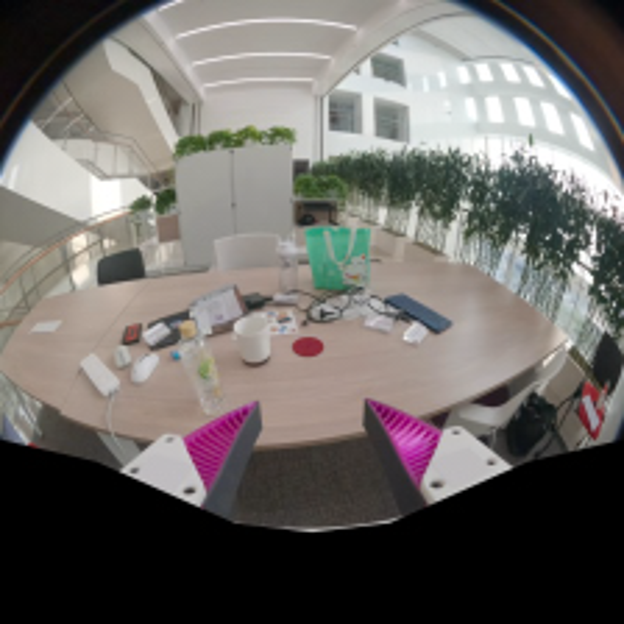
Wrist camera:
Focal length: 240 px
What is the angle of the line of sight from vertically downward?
around 59°
